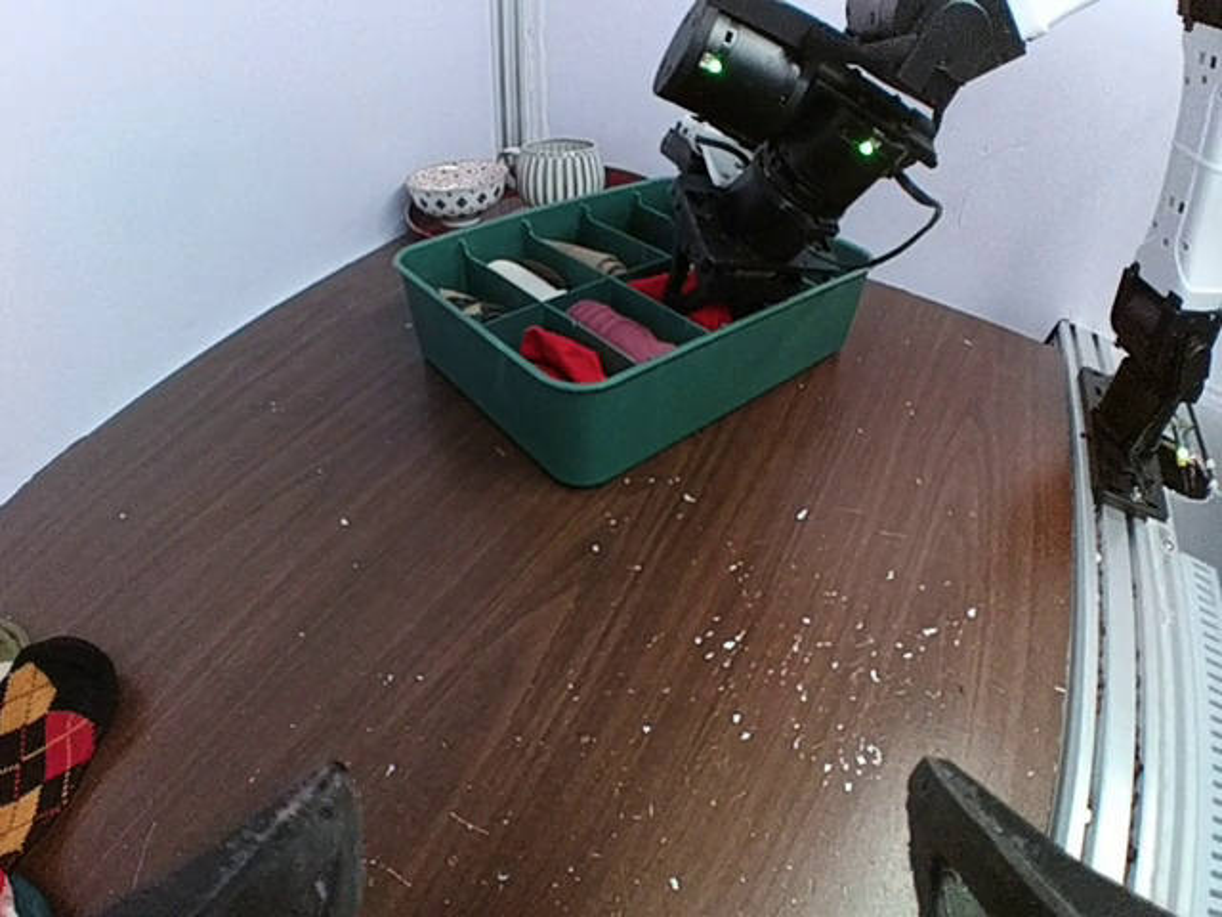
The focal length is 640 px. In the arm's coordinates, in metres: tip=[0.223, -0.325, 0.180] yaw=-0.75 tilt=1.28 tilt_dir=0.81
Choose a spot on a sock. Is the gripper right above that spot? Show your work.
Sock: pixel (545, 344)
Going straight down, the gripper lands: below the image
Offset right in the image ≈ -0.052 m
Offset up in the image ≈ 0.299 m
Image right, in the arm's axes = (cos(yaw), sin(yaw)) = (cos(-0.75), sin(-0.75)) = (0.732, -0.682)
Image up, in the arm's axes = (-sin(yaw), cos(yaw)) = (0.682, 0.732)
Move = offset right × image right + offset up × image up = -0.052 × (0.732, -0.682) + 0.299 × (0.682, 0.732) = (0.166, 0.254) m
Target = tip + move = (0.223, -0.325) + (0.166, 0.254) = (0.389, -0.071) m
Length of the move = √(0.166² + 0.254²) = 0.303 m
Lined up (within 0.02 m)? 0.303 ≥ 0.02, so no
